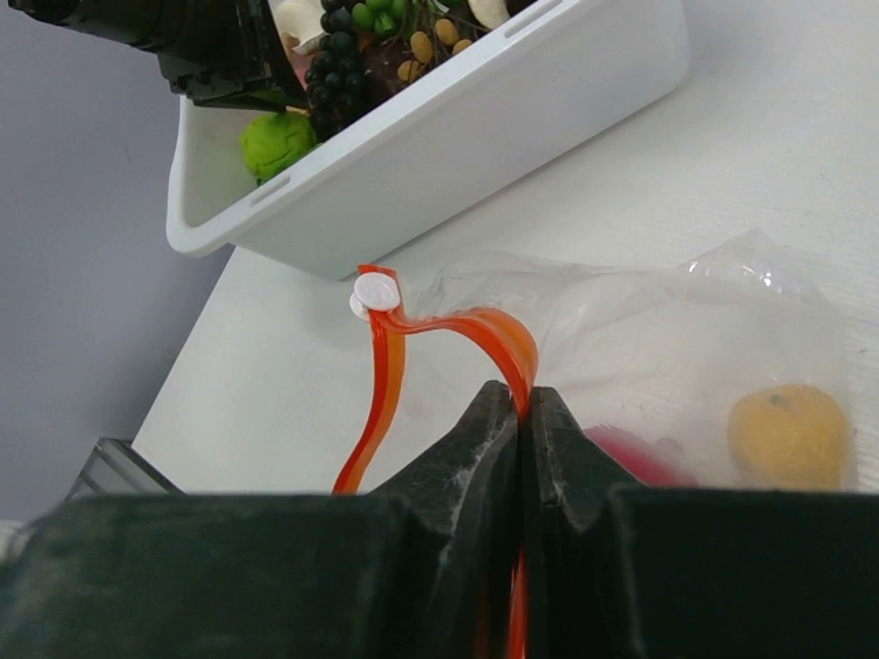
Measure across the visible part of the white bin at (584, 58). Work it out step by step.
Real span ~ 40.5 cm
Edge pixels: (168, 214), (686, 71)
Apparent span = sqrt((686 - 168)**2 + (214 - 71)**2) = 537 px
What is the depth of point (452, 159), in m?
0.437
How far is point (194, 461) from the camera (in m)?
0.571
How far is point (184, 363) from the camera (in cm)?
63.1
